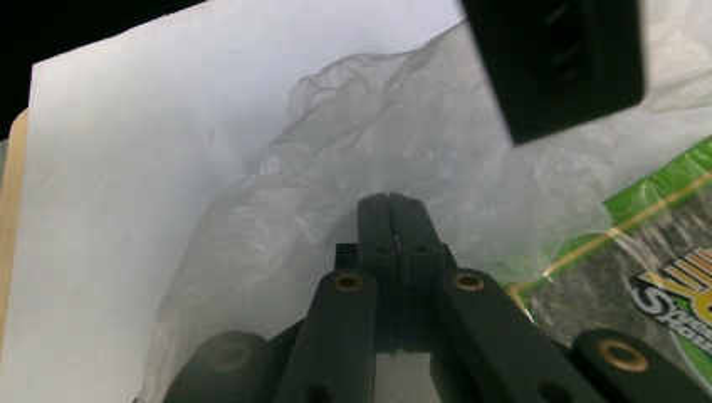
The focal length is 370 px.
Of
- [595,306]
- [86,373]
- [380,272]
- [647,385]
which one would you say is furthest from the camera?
[86,373]

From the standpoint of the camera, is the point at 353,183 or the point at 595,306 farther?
the point at 353,183

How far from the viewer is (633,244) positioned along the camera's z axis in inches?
4.47

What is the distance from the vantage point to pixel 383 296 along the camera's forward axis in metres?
0.08

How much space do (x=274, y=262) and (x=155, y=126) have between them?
0.13 meters

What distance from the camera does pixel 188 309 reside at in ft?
0.40

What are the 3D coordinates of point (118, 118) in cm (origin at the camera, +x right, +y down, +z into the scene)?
(-13.6, -4.7, 20.8)

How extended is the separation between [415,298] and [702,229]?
0.10m

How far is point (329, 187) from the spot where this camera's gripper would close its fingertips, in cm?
3.9

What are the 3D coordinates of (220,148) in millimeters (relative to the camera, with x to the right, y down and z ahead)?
(-68, -26, 183)

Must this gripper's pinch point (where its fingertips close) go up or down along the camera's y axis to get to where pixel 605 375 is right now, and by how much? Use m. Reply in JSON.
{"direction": "down", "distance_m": 0.018}

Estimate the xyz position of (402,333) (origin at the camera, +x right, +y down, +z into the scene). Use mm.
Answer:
(10, 29, 80)

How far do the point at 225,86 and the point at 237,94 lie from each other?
0.01 m

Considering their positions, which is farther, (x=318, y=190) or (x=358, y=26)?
(x=358, y=26)

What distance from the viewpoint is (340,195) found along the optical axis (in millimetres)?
142

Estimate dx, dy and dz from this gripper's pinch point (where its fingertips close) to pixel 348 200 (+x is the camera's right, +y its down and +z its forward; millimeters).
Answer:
(-11, -7, 28)

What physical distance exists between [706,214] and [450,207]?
79 millimetres

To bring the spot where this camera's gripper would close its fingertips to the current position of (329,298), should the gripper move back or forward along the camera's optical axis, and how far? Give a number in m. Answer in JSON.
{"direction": "back", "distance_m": 0.047}

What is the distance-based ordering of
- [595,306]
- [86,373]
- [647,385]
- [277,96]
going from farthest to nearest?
[277,96] > [86,373] > [595,306] > [647,385]

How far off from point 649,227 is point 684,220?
0.01 m

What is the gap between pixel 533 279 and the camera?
9.3 centimetres

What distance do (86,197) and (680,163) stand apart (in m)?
0.25

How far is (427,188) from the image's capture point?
0.13 m

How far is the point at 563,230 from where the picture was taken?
0.336 feet

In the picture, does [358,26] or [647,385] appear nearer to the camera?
[647,385]

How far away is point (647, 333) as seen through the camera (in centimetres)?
10.1

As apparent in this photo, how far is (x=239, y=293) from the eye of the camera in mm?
120
